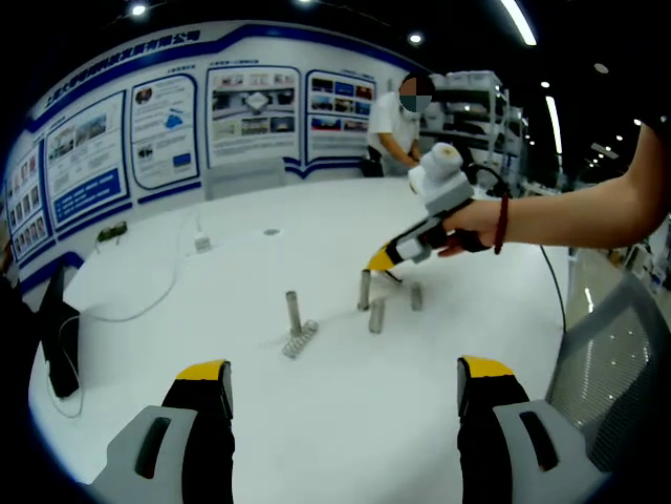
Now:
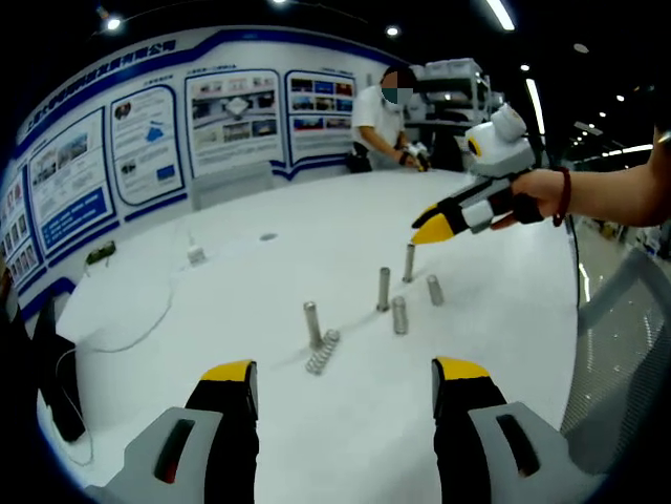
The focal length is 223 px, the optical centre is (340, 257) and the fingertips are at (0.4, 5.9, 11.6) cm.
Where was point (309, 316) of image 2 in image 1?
[291, 305]
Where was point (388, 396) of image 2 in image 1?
[353, 385]
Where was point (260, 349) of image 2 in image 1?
[247, 331]
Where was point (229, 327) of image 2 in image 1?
[223, 310]
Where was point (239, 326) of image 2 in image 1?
[232, 310]
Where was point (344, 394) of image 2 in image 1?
[313, 378]
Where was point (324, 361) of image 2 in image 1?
[300, 347]
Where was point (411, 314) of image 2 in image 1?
[388, 315]
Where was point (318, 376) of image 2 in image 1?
[293, 360]
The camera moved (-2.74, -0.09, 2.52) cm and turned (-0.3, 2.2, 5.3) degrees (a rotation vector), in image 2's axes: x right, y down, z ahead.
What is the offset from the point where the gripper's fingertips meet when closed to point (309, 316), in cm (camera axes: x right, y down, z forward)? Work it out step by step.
Same point in image 1: (291, 305)
Lens distortion: too large to triangulate
Depth ≈ 20.0 cm
Right of the camera ≈ -2.8 cm
Down from the camera ≈ 5.5 cm
From the fingertips = (right, down, depth) - fingertips = (-2.8, 5.5, 20.0) - (0.4, 5.9, 11.6) = (-3.2, -0.4, 8.4) cm
Would closing now pinch that exact spot? no
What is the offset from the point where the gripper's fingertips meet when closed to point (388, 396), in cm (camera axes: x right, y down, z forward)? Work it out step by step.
Same point in image 1: (353, 385)
Lens distortion: too large to triangulate
Depth ≈ 16.6 cm
Right of the camera ≈ 4.2 cm
Down from the camera ≈ 12.2 cm
From the fingertips = (right, down, depth) - fingertips = (4.2, 12.2, 16.6) - (0.4, 5.9, 11.6) = (3.8, 6.3, 5.0) cm
Would closing now pinch that exact spot? no
